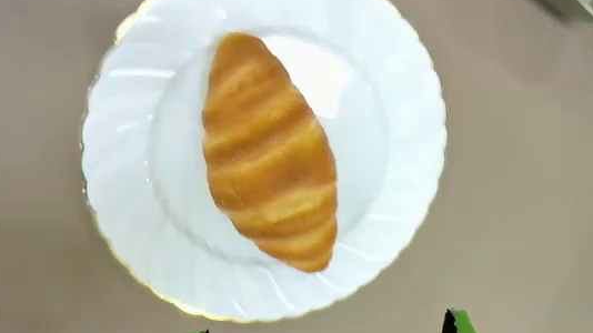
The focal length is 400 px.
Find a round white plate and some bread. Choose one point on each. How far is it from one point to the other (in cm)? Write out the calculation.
Round white plate: pixel (359, 64), depth: about 22.2 cm
Bread: pixel (268, 153), depth: about 19.5 cm
Offset across the image: about 7.7 cm
Depth offset = 22.2 - 19.5 = 2.7 cm
Total distance = sqrt(offset across the image^2 + depth offset^2) = sqrt(7.7^2 + 2.7^2) = 8.2 cm
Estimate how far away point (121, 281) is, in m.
0.25
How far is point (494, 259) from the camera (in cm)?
33.4
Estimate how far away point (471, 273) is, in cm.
33.2
